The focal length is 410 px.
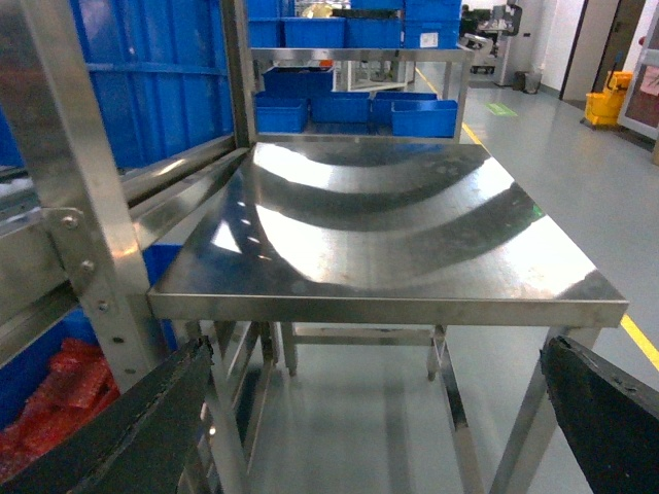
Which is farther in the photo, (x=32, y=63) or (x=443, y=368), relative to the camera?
(x=443, y=368)

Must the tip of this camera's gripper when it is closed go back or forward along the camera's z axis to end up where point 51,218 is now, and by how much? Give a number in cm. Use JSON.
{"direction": "forward", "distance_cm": 26.5}

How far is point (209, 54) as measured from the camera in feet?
2.92

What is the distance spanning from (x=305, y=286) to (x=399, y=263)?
12.4 cm

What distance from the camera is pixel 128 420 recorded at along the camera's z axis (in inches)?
2.75

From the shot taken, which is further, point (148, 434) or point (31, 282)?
point (31, 282)

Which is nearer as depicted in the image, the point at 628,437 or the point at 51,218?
the point at 628,437

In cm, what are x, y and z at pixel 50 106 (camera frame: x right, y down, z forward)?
(-21.8, -11.5, 31.4)

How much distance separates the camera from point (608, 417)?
7.9 centimetres

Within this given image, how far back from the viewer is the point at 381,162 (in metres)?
0.89

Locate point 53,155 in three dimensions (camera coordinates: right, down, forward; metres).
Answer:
(-0.231, -0.083, 0.336)

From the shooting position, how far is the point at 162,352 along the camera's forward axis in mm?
505

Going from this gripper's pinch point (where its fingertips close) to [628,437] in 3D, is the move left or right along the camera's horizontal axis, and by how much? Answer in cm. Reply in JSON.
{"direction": "right", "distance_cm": 4.4}

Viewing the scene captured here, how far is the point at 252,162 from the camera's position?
88.5 cm

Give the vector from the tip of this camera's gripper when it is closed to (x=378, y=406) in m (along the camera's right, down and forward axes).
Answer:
(0.123, 0.443, 1.186)

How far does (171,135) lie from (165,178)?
6.17 inches

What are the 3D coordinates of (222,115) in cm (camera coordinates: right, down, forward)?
(-26.9, -33.5, 97.9)

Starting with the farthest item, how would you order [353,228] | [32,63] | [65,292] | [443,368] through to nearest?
1. [443,368]
2. [353,228]
3. [65,292]
4. [32,63]

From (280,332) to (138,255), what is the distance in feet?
3.23

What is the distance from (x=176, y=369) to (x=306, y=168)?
79.2 centimetres

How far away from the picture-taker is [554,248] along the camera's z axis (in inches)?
21.59

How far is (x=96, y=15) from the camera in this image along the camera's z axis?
622 millimetres

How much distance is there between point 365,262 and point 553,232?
285 millimetres

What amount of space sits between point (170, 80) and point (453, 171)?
55.6 centimetres

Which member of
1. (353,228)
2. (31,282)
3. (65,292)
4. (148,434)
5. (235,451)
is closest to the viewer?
(148,434)

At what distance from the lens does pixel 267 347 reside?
1361mm

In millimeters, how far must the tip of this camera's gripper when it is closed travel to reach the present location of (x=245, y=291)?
384
